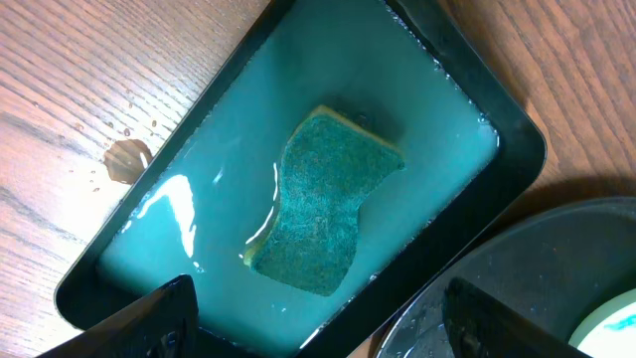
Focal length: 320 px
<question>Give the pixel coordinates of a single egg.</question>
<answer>not in this picture</answer>
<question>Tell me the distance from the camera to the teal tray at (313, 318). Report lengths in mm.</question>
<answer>266mm</answer>
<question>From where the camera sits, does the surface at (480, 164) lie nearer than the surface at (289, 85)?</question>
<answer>no</answer>
